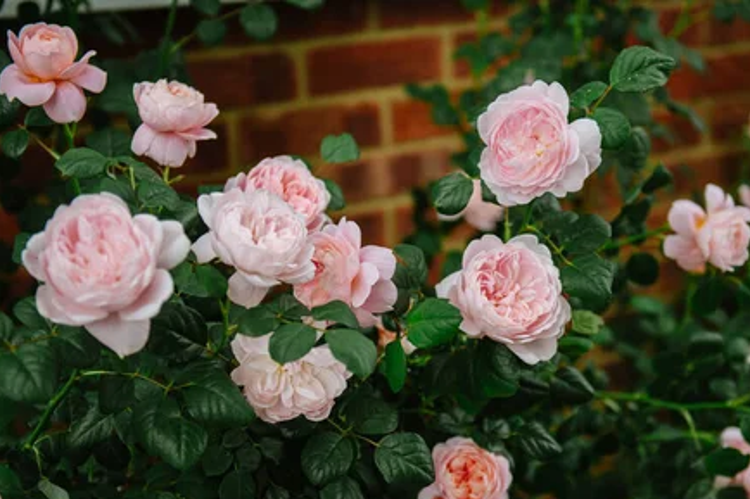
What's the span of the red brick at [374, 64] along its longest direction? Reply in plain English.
In the real world, the longest dimension of the red brick at [374, 64] is about 0.7 ft.
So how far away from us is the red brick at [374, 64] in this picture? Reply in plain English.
The red brick at [374, 64] is at a depth of 8.5 ft.
